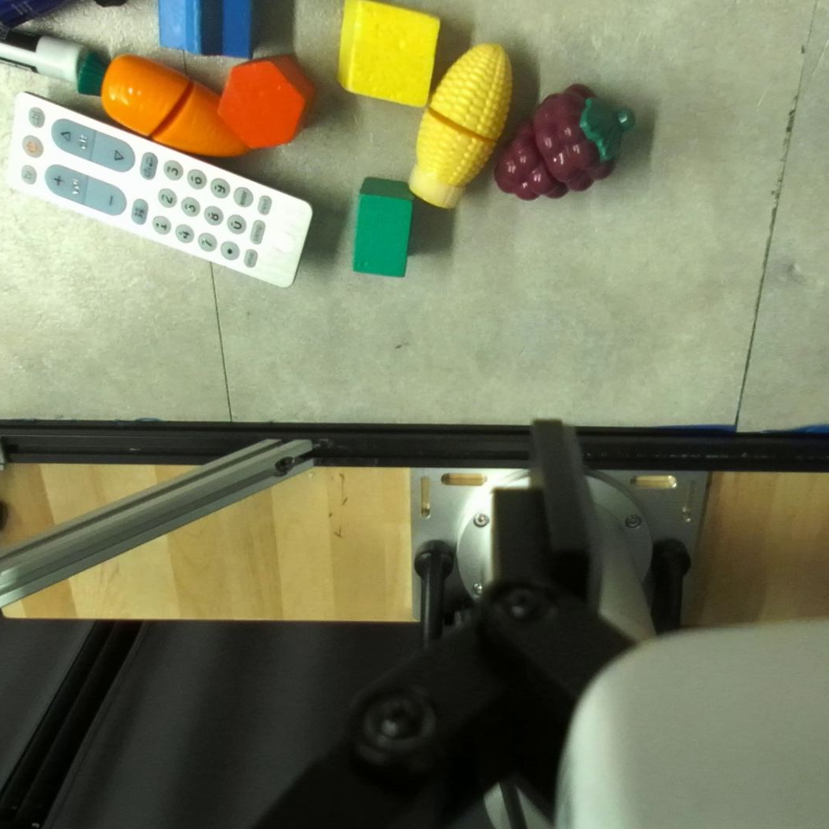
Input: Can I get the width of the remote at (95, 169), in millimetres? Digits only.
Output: 47
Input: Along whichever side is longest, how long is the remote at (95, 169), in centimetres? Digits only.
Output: 14.9
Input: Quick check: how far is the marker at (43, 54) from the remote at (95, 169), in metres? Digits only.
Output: 0.055
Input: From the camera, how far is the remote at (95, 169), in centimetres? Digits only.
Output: 41.7
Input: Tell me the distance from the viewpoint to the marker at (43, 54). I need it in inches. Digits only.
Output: 15.6
